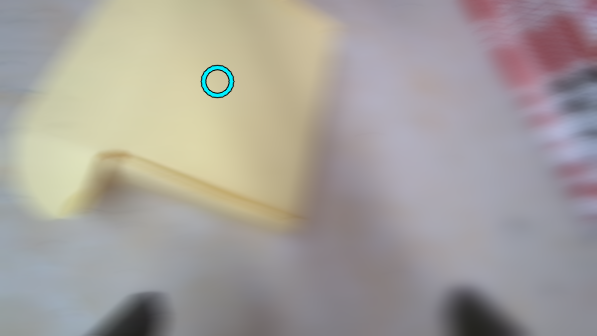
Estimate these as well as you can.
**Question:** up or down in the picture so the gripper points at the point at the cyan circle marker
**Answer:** up

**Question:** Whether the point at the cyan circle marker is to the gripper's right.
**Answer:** no

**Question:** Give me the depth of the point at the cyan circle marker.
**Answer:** approx. 181 millimeters

